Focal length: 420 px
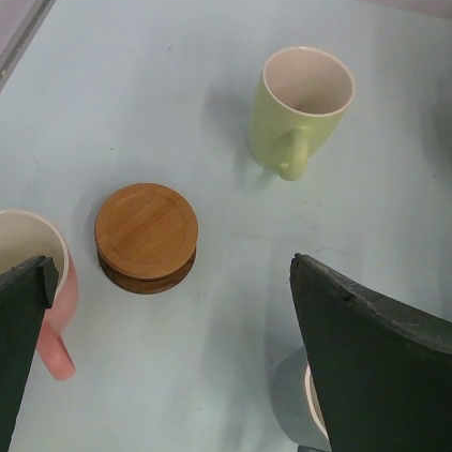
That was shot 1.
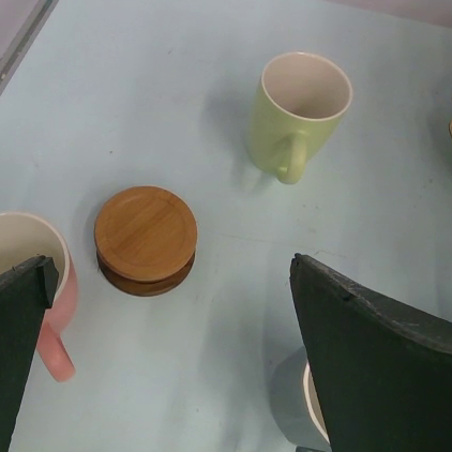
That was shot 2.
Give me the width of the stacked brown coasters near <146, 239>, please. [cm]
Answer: 8.7cm.
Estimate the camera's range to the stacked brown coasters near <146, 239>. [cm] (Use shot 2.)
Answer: 36.2cm.
